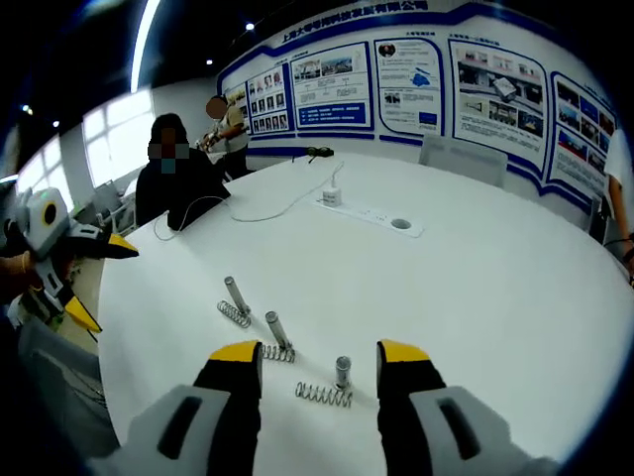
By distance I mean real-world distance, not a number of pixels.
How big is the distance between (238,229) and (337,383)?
1.210ft

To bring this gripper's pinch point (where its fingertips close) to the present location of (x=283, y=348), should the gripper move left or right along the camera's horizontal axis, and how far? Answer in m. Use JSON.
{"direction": "left", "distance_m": 0.043}

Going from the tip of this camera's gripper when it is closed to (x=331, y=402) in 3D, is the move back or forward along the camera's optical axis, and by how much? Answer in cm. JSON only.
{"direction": "forward", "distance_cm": 2.6}

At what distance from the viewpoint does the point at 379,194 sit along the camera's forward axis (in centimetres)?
52.7

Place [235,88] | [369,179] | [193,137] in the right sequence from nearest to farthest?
[369,179] → [235,88] → [193,137]

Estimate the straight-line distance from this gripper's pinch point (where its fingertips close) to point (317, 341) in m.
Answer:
0.09

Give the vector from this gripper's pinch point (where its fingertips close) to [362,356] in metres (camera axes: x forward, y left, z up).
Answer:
(0.064, -0.038, -0.052)

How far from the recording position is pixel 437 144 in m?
0.78

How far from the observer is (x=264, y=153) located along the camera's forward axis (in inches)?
133.41

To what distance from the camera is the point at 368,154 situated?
218.2 centimetres

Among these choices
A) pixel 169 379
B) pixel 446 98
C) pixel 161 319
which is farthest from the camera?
pixel 446 98

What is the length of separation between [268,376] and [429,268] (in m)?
0.26

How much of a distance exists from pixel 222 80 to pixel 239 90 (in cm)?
84.0

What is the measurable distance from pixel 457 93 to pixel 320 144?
6.008 ft

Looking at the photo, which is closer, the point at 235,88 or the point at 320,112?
the point at 320,112

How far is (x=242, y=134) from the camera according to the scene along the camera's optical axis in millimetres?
2044

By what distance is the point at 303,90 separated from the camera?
2184 mm

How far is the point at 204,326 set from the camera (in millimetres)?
226

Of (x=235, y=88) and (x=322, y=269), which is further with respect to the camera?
(x=235, y=88)

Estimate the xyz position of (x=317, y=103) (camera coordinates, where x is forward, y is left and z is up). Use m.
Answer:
(2.189, 0.041, 1.784)

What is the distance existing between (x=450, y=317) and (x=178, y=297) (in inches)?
15.32

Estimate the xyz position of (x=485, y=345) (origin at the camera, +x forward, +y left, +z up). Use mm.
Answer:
(165, -194, -118)

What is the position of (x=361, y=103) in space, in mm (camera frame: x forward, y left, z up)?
(1860, -439, 1542)

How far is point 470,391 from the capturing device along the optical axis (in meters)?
0.13

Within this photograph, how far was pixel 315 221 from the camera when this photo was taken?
42.7cm

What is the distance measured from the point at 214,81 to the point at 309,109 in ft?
10.06

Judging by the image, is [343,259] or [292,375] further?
[343,259]
